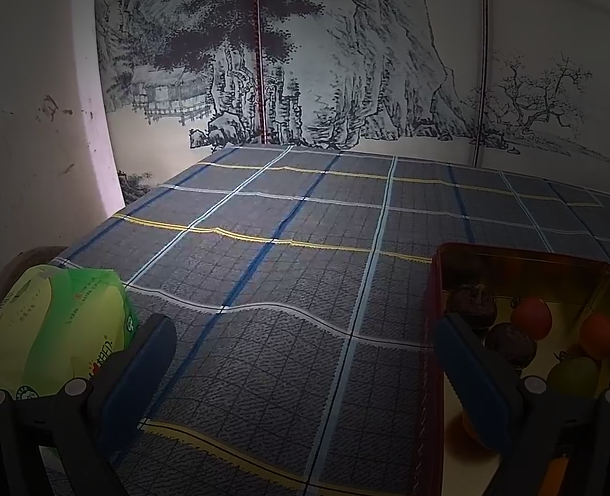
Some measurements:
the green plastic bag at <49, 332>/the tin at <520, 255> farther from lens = The tin.
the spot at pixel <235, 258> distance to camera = 31cm.
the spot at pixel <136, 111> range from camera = 74cm.
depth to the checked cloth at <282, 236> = 34cm.
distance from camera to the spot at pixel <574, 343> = 19cm.
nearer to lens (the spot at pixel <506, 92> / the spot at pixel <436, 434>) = The spot at pixel <436, 434>.
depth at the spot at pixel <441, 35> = 53cm.
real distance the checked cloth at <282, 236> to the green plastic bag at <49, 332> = 24cm.
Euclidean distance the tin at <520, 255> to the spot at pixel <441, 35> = 56cm.
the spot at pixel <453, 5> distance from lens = 49cm.
